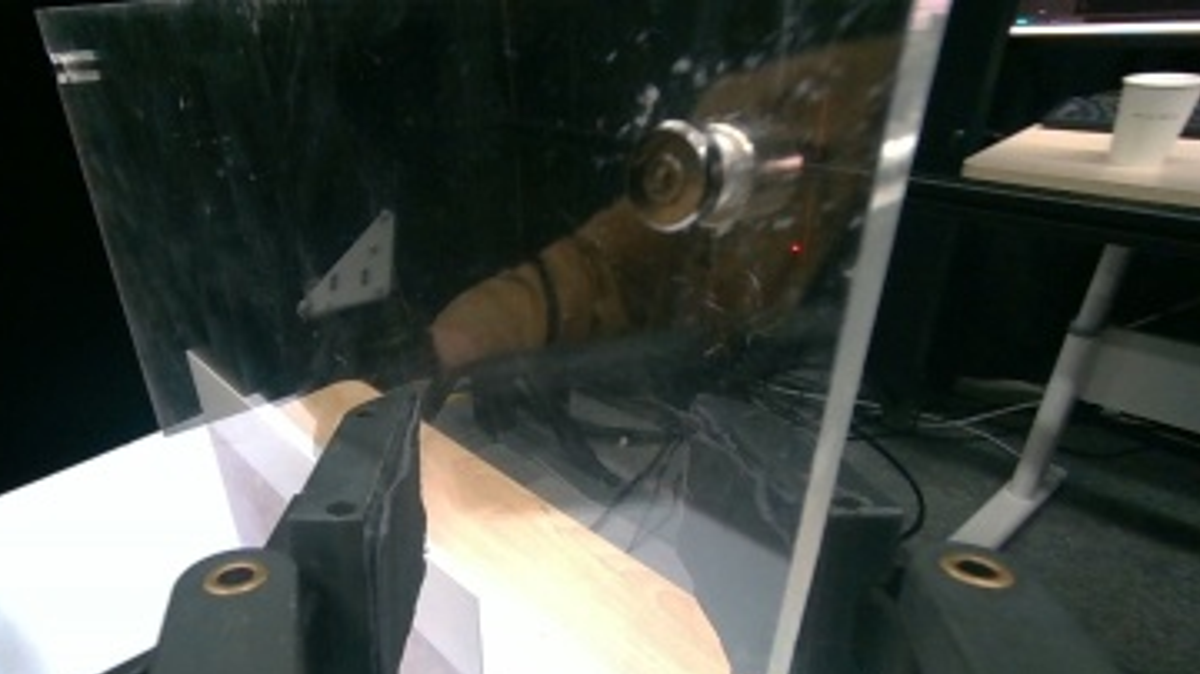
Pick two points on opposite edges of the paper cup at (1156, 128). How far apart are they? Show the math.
Real size ≈ 9.5 cm
Opposite edges: (1156, 75), (1156, 161)
Size in pixels = 161 - 75 = 86 px
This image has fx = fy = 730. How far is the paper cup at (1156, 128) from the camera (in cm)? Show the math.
Depth = focal length · real size / size in pixels = 730 · 9.5 / 86 = 80.6 cm
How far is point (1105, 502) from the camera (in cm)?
141.3
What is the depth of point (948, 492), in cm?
148.5
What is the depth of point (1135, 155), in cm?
84.1
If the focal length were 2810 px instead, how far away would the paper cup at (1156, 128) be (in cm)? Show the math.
Depth = focal length · real size / size in pixels = 2810 · 9.5 / 86 = 310.4 cm
